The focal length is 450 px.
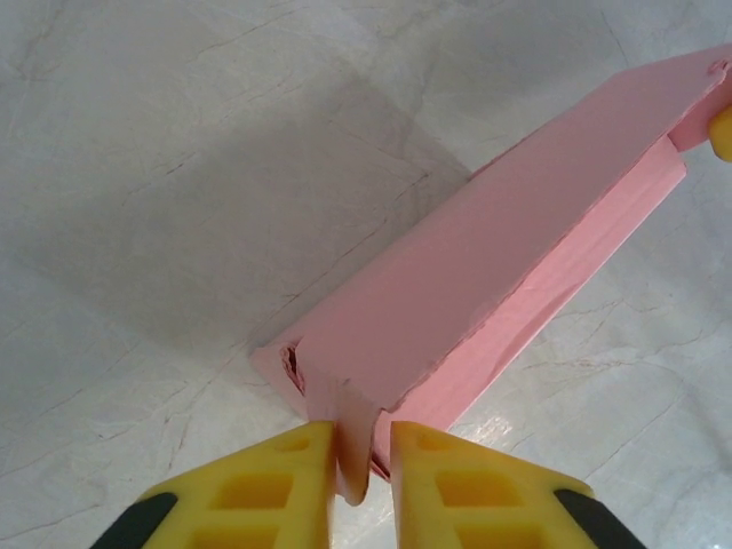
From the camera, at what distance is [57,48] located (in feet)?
0.649

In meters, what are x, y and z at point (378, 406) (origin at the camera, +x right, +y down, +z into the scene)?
(0.003, 0.022, 0.077)

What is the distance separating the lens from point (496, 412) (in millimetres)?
233

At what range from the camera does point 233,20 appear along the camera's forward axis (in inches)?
8.85

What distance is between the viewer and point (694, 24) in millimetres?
333

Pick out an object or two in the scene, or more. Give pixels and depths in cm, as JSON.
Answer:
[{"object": "paper box", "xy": [479, 286], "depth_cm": 9.3}]

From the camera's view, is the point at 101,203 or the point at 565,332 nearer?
the point at 101,203

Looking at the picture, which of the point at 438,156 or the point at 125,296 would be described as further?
the point at 438,156

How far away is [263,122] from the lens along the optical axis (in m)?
0.221

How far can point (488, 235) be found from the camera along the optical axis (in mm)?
108

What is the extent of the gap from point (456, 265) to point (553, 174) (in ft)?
0.135

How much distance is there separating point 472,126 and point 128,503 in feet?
0.821

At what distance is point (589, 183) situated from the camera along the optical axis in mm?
107

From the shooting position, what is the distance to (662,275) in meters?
0.283

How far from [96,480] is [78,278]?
82 millimetres

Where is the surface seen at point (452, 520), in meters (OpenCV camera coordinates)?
(0.012, 0.031, 0.057)

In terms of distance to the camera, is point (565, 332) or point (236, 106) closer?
point (236, 106)

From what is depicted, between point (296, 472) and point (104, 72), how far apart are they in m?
0.210
